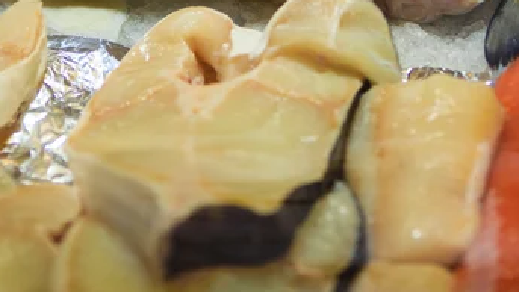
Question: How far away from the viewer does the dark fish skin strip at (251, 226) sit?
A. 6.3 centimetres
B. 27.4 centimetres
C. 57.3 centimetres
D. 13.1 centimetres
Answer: C.

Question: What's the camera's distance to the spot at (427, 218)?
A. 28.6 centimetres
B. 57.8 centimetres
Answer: B.

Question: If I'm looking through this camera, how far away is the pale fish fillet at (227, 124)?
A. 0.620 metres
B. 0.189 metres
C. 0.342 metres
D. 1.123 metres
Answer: A.

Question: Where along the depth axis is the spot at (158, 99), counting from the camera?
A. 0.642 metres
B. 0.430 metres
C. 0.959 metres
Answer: A.

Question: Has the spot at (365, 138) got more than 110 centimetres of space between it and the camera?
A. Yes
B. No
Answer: B.

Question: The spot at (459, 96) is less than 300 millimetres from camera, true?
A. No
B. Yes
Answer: A.

